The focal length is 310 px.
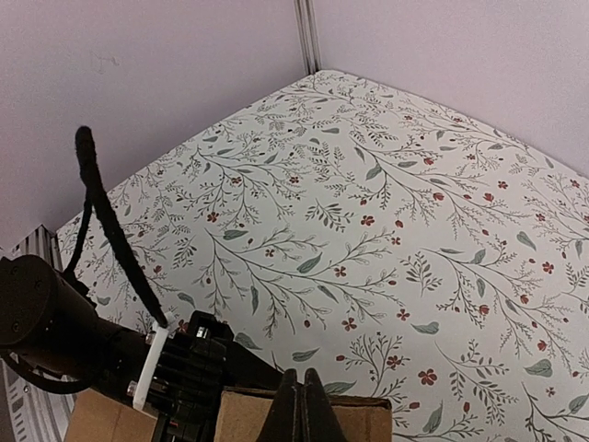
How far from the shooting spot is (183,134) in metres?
0.62

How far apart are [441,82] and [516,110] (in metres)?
0.15

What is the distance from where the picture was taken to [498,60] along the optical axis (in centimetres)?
39.1

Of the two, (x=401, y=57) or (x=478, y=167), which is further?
(x=401, y=57)

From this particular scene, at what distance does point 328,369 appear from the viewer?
10.50 inches

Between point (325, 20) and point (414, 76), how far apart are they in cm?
25.3

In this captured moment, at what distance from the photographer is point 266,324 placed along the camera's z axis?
0.31 meters

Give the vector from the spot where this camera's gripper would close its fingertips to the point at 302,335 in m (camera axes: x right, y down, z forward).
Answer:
(0.005, 0.062, 0.201)

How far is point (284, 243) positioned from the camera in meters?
0.37

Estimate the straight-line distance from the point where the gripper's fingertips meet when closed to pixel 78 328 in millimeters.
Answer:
142

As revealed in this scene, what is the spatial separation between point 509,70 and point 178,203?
57.2 centimetres

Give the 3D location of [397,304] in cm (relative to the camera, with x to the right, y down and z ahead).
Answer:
(10.2, 8.6, 29.9)

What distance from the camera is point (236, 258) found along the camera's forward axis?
37.1cm

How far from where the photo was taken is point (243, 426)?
0.09 metres

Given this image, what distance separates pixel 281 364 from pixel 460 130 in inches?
18.11

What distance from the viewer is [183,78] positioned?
1.834 feet

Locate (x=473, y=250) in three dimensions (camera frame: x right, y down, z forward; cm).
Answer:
(20.5, 3.6, 32.2)

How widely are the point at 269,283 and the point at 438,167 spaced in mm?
291

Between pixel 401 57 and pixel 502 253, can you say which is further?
pixel 401 57

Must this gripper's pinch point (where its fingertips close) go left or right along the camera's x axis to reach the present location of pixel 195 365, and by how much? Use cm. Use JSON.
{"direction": "left", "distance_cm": 3.9}

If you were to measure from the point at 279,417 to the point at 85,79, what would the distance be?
597mm

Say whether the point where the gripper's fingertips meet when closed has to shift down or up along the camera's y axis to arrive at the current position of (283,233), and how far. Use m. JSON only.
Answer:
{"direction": "up", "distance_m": 0.035}

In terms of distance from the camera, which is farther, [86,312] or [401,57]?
[401,57]

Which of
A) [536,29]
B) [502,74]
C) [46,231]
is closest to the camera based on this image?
[536,29]

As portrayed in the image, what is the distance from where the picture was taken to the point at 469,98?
48.2 cm

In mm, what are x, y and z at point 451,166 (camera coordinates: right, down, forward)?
(229, -78, 419)

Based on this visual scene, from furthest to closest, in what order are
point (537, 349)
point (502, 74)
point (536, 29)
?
point (502, 74)
point (536, 29)
point (537, 349)
